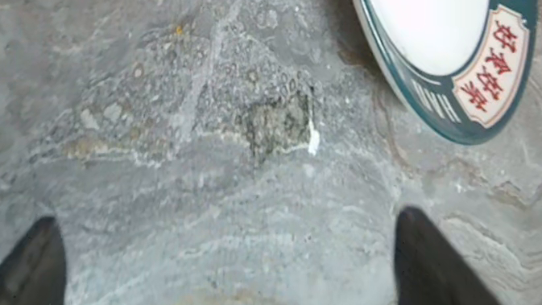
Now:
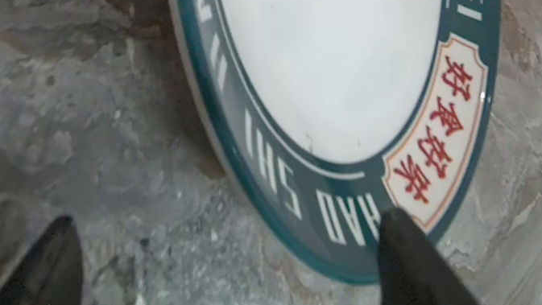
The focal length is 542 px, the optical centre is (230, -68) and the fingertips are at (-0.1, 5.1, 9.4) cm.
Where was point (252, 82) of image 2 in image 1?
[367, 6]
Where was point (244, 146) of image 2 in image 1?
[376, 37]
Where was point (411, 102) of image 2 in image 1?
[470, 47]
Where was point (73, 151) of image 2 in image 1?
[278, 23]
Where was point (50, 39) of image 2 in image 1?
out of view
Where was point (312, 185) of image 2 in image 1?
[410, 76]
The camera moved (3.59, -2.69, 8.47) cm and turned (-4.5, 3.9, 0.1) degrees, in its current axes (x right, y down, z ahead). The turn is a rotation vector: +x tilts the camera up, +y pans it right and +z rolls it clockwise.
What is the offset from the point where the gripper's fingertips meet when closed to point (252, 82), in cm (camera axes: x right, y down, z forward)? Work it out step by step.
Same point in image 1: (367, 6)
Lens distortion: small
With the camera's turn undone = (367, 6) rotated by (4.5, -3.9, -0.1) degrees = (328, -38)
Disparity in y = -38 - 82 = -120 px
Pixels from centre = -38 - (-68) = 30 px
Depth = (focal length * move down - pixels from centre * move ahead) / disparity = (542 * (-2.69) - 30 * 8.47) / (-120) = (-1457.98 - 254.1) / (-120) = -1712.08 / (-120) = 14.3 cm
Right of the camera ≈ 0.6 cm
Down from the camera ≈ 3.7 cm
From the fingertips = (right, down, depth) - fingertips = (0.6, 3.7, 14.3) - (-0.1, 5.1, 9.4) = (0.7, -1.4, 4.9) cm
Between the fingers? no
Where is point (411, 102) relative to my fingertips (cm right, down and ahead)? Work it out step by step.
Same point in image 1: (470, 47)
Lens distortion: small
With the camera's turn undone = (470, 47) rotated by (4.5, -3.9, -0.1) degrees = (424, 0)
Disparity in y = 0 - 102 = -102 px
Pixels from centre = 0 - (-68) = 68 px
Depth = (focal length * move down - pixels from centre * move ahead) / disparity = (542 * (-2.69) - 68 * 8.47) / (-102) = (-1457.98 - 575.96) / (-102) = -2033.94 / (-102) = 19.9 cm
Right of the camera ≈ 6.7 cm
Down from the camera ≈ 5.9 cm
From the fingertips = (right, down, depth) - fingertips = (6.7, 5.9, 19.9) - (-0.1, 5.1, 9.4) = (6.8, 0.8, 10.5) cm
Between the fingers? no
